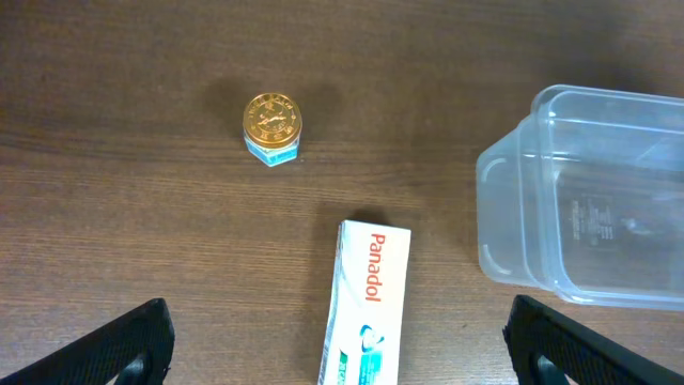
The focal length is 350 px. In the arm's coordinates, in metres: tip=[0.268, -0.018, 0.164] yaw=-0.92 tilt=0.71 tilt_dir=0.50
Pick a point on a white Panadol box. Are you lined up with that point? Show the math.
White Panadol box: at (368, 305)
Going straight down, the gripper lands at: (312, 291)
Offset right in the image ≈ 0.037 m
Offset up in the image ≈ -0.008 m
Image right, in the arm's axes = (cos(yaw), sin(yaw)) = (cos(-0.92), sin(-0.92)) = (0.606, -0.796)
Image up, in the arm's axes = (-sin(yaw), cos(yaw)) = (0.796, 0.606)
Move = offset right · image right + offset up · image up = 0.037 · (0.606, -0.796) + (-0.008) · (0.796, 0.606) = (0.016, -0.034) m
New position = tip + move = (0.268, -0.018) + (0.016, -0.034) = (0.284, -0.052) m
Length of the move = √(0.016² + (-0.034)²) = 0.038 m
Lined up (within 0.02 m)? 0.038 ≥ 0.02, so no
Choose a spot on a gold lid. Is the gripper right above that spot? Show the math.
Gold lid: at (271, 126)
Going straight down, the gripper lands at: (312, 291)
Offset right in the image ≈ -0.033 m
Offset up in the image ≈ 0.110 m
Image right, in the arm's axes = (cos(yaw), sin(yaw)) = (cos(-0.92), sin(-0.92)) = (0.606, -0.796)
Image up, in the arm's axes = (-sin(yaw), cos(yaw)) = (0.796, 0.606)
Move = offset right · image right + offset up · image up = -0.033 · (0.606, -0.796) + 0.110 · (0.796, 0.606) = (0.068, 0.093) m
New position = tip + move = (0.268, -0.018) + (0.068, 0.093) = (0.336, 0.075) m
Length of the move = √(0.068² + 0.093²) = 0.115 m
Lined up (within 0.02 m)? 0.115 ≥ 0.02, so no
